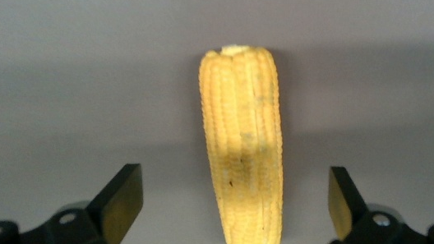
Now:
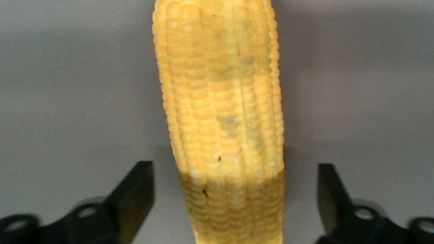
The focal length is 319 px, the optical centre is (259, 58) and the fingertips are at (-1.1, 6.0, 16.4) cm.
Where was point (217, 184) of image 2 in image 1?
[239, 178]
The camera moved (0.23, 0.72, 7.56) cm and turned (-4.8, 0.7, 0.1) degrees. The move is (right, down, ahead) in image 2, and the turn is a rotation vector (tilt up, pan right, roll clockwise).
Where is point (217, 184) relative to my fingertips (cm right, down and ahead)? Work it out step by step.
Same point in image 1: (239, 178)
Lens distortion: small
Without the rotation = (239, 178) rotated by (4.8, -0.7, -0.1) degrees = (236, 148)
Disparity in y = 148 - 184 = -36 px
Pixels from centre = 148 - 58 = 90 px
Depth = (focal length * move down - pixels from centre * move ahead) / disparity = (319 * 0.72 - 90 * 7.56) / (-36) = (229.68 - 680.4) / (-36) = -450.72 / (-36) = 12.5 cm
Right of the camera = (x - centre x) * depth / focal length = (217 - 259) * 12.5 / 319 = -1.6 cm
Down from the camera = (y - centre y) * depth / focal length = (184 - 58) * 12.5 / 319 = 4.9 cm
Offset = (right, down, depth) - fingertips = (-1.6, 4.9, 12.5) - (-1.1, 6.0, 16.4) = (-0.5, -1.1, -3.9) cm
Between the fingers? maybe
